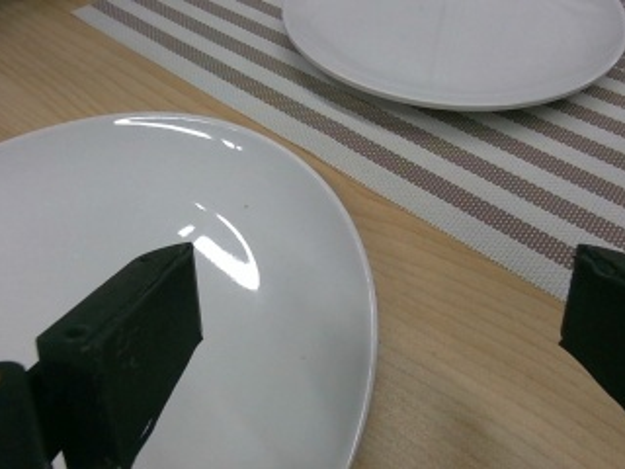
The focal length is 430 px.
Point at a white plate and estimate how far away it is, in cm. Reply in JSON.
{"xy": [446, 53], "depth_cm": 24.8}
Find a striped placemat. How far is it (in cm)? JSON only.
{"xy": [616, 169], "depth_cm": 19.8}
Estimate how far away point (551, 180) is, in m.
0.20
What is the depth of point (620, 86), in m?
0.23
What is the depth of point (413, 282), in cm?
16.7
